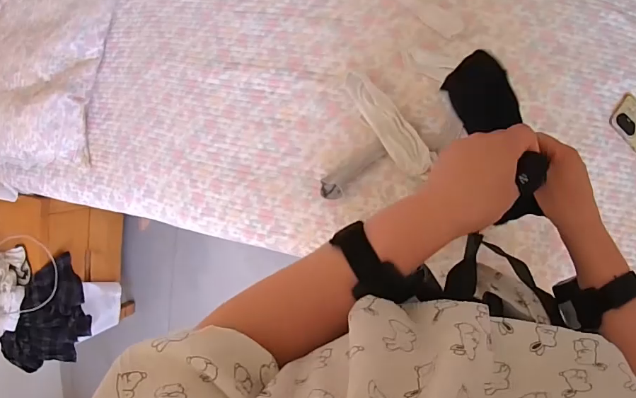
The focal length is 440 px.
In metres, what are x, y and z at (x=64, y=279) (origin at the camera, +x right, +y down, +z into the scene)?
(-0.712, 0.203, 1.053)

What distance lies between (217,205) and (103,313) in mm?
753

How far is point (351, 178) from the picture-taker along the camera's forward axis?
756mm

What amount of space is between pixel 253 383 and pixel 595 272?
0.955 feet

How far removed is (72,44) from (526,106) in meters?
0.957

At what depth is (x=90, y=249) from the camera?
1237 millimetres

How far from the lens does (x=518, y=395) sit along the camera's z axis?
0.762 feet

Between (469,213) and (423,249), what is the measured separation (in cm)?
4.4

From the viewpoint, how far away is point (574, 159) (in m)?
0.365

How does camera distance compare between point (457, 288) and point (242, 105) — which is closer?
point (457, 288)

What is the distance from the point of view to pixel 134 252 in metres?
1.483

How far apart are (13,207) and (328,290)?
1153 mm

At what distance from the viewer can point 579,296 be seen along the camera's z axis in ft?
1.135

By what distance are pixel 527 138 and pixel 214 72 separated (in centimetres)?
64.6

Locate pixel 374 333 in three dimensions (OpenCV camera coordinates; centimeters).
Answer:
(3.4, 7.8, 24.6)

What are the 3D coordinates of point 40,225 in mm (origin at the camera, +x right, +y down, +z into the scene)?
(-754, 47, 1008)

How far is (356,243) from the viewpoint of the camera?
309mm

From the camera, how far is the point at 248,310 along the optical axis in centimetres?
31.5

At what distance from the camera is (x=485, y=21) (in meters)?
0.685
